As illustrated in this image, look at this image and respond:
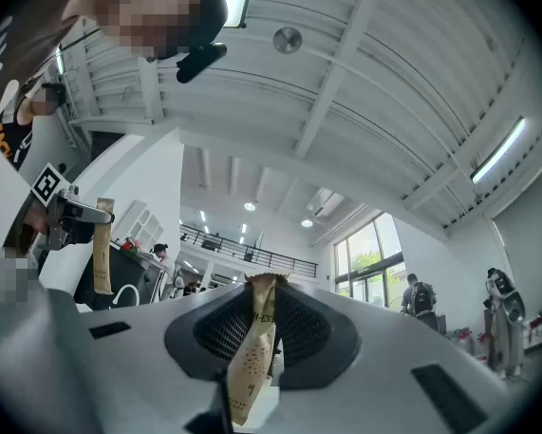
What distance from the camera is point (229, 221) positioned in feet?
22.11

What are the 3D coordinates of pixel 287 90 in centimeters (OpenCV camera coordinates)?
(16.7, -119.0, 108.5)

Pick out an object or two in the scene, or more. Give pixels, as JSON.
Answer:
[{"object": "printed wrapper", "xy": [251, 359]}]

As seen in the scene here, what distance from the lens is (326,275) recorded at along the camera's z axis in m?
6.25

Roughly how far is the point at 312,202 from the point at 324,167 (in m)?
4.57

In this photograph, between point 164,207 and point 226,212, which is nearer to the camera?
point 164,207

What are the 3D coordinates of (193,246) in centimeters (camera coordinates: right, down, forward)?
(-344.8, 133.2, 582.5)

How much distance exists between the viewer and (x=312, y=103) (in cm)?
114.5

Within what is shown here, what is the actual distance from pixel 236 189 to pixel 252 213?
1.46 m

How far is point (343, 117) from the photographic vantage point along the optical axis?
3.903 feet

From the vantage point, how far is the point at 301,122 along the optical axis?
134.3 centimetres

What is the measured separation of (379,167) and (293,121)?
121.6 cm

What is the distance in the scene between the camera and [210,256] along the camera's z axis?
5943 millimetres

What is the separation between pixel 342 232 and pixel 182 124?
21.977 ft

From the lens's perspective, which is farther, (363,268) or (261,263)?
(261,263)

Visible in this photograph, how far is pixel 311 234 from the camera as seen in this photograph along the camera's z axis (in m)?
7.97

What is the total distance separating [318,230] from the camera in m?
7.57

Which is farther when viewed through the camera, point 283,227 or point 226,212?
point 283,227
